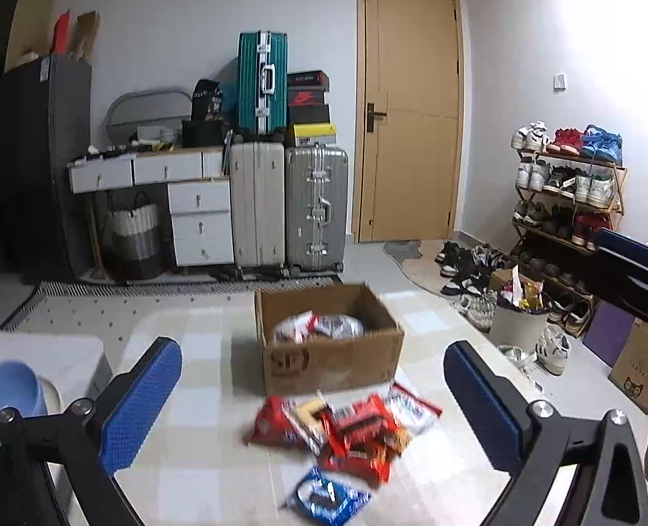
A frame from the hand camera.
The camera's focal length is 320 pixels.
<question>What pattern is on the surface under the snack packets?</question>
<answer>It has a pale checked pattern of white and cream squares.</answer>
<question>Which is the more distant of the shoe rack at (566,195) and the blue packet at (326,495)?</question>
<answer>shoe rack</answer>
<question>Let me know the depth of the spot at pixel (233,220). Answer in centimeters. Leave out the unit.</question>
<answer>203</answer>
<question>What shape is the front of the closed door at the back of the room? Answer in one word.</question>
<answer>Rectangular</answer>
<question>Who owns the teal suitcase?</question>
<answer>Can't tell from the photo.</answer>
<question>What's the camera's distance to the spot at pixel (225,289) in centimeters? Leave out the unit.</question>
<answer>209</answer>
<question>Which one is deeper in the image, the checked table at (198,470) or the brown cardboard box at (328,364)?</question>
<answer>brown cardboard box</answer>
